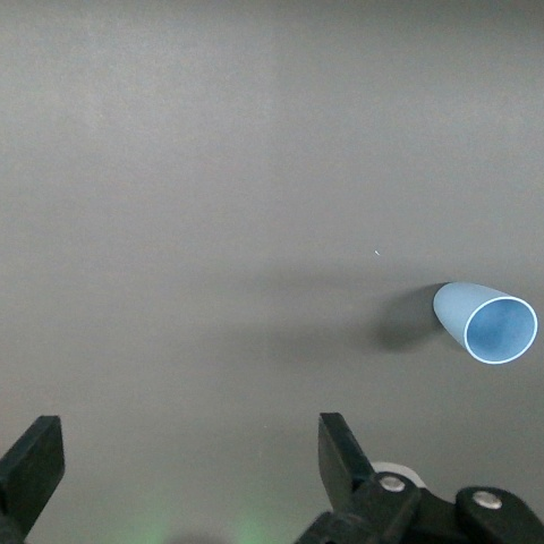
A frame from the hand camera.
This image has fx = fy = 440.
**I'd like to know the width of the small pale-blue cup at <494, 323>.
Options: 13.9 cm | 24.5 cm | 7.9 cm**
7.9 cm

**the depth at the small pale-blue cup at <494, 323>?
Options: 53.1 cm | 315.9 cm | 174.4 cm | 96.3 cm**
53.1 cm

